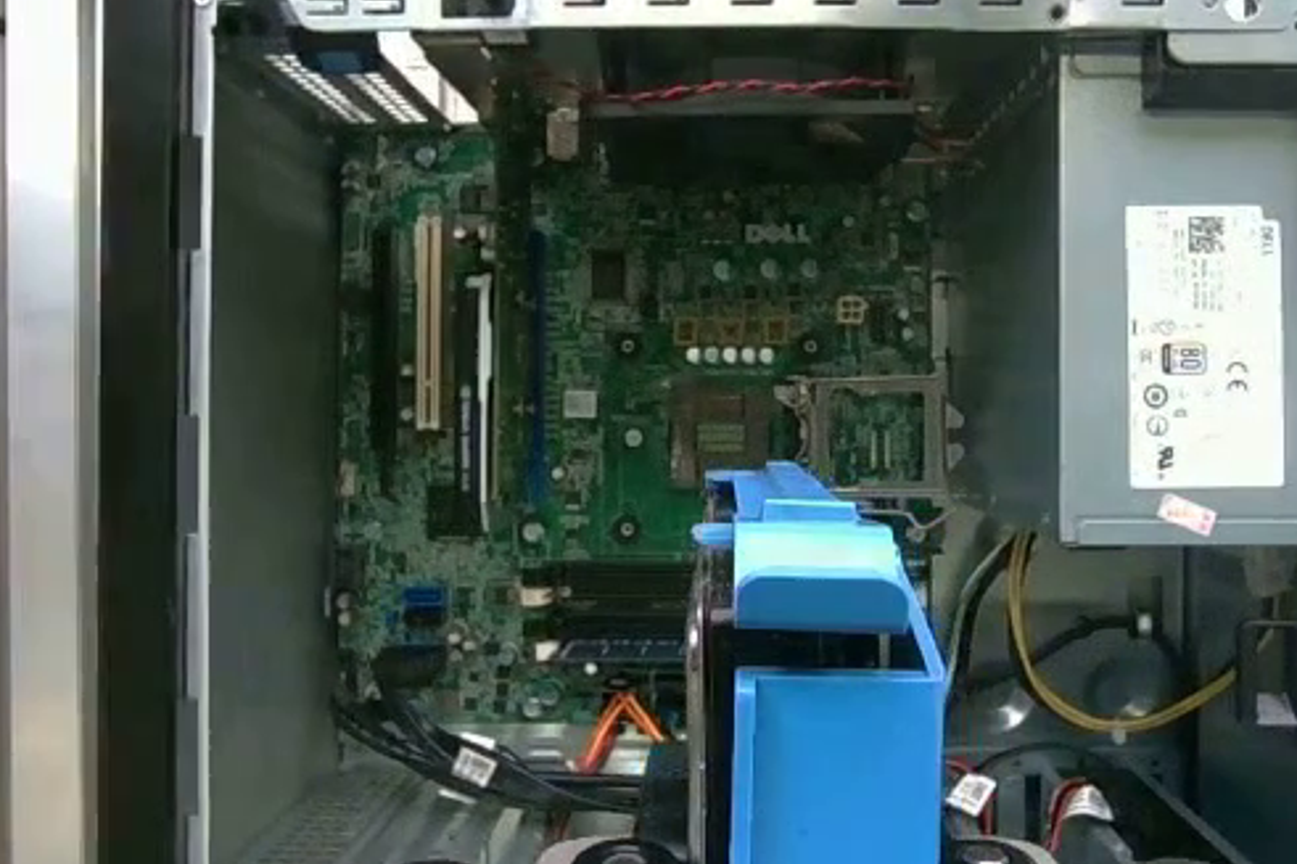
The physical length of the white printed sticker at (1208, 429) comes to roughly 7.7 cm.
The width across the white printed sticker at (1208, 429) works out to 4.2 cm.
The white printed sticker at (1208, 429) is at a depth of 28.7 cm.
